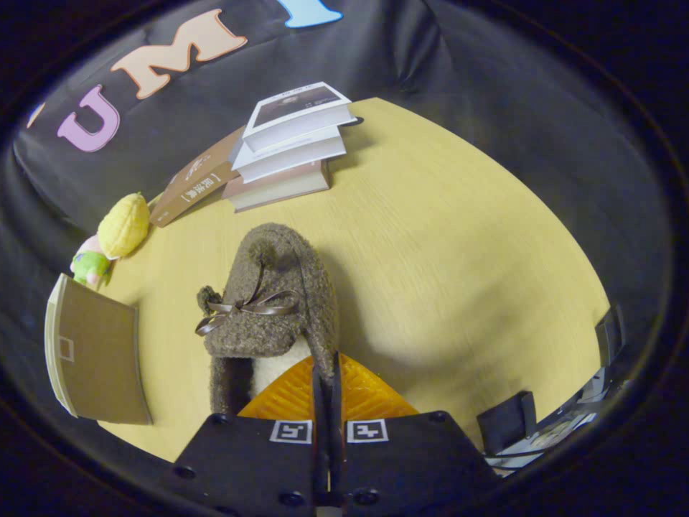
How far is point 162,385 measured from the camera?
21.8 cm

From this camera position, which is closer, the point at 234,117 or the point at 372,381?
the point at 372,381

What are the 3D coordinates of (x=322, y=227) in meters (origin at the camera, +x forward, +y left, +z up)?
(0.294, 0.027, 0.044)

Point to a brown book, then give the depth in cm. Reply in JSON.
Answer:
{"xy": [197, 180], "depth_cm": 33.0}

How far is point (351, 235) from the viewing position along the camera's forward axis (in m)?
0.28

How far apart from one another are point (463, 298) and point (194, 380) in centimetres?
34.0

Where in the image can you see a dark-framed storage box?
(539, 424)

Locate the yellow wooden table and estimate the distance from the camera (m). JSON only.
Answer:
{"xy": [454, 237], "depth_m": 0.247}

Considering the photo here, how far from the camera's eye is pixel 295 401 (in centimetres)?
8.7

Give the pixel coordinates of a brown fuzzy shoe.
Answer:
(274,288)

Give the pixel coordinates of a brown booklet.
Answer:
(96, 355)

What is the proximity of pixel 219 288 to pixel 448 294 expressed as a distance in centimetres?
27.7

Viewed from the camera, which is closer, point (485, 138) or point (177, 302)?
point (177, 302)

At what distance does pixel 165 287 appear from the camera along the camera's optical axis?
310mm

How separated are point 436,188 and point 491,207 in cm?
8.1

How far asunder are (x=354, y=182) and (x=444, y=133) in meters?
0.23

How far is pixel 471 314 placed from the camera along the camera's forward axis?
0.20 metres

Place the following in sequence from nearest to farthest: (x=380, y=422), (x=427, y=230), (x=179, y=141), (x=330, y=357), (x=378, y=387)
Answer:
(x=380, y=422) → (x=378, y=387) → (x=330, y=357) → (x=427, y=230) → (x=179, y=141)

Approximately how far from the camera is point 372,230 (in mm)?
276

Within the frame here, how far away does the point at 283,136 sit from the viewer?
29.5cm

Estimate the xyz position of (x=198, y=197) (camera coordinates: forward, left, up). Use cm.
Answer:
(35.9, 26.5, 13.3)

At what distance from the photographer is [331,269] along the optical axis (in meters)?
0.26
